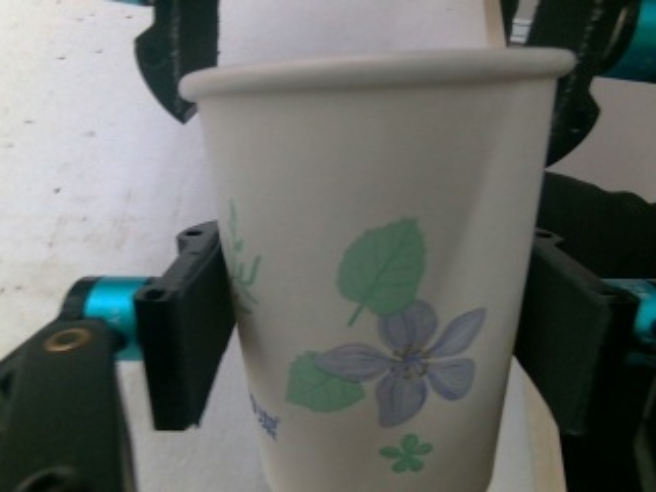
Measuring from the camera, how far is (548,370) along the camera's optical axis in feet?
0.264

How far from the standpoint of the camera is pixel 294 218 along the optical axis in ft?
0.184

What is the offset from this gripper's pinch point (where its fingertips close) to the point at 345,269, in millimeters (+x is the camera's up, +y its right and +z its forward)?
(4, -6, -57)

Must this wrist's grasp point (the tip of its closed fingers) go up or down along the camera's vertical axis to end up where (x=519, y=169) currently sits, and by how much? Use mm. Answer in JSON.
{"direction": "up", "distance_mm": 17}

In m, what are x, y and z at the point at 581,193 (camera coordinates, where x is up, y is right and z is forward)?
(0.037, 0.178, 0.314)

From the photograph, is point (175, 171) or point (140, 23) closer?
point (175, 171)

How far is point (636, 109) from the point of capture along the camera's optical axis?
0.963m

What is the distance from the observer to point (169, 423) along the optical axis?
7.6 centimetres

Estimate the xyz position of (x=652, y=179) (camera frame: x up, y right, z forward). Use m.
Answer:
(0.135, 0.658, 0.900)

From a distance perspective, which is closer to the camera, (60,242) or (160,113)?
(60,242)

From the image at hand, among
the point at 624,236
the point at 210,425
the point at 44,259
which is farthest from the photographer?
the point at 624,236

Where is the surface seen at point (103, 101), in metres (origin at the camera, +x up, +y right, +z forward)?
(0.072, -0.111, 0.218)

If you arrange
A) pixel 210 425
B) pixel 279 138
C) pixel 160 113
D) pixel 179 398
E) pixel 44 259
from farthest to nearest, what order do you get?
pixel 160 113, pixel 44 259, pixel 210 425, pixel 179 398, pixel 279 138

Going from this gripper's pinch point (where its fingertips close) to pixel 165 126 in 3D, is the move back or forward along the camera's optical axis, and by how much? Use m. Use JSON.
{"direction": "forward", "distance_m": 0.098}

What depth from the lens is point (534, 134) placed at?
0.057 metres

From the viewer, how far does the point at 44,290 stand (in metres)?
0.178

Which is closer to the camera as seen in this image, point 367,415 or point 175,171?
point 367,415

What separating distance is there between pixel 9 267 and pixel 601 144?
1.043 meters

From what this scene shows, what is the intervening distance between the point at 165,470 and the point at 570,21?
0.171 meters

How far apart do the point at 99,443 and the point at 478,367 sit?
50 mm

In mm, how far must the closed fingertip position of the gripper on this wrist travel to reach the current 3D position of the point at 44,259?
145

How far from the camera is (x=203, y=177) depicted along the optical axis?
0.200 metres

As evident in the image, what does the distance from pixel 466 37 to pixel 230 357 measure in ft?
0.655

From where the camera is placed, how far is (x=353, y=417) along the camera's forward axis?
6.7 centimetres

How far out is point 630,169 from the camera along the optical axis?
2.970 ft

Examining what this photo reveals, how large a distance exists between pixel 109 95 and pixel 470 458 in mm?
226

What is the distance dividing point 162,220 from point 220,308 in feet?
0.395
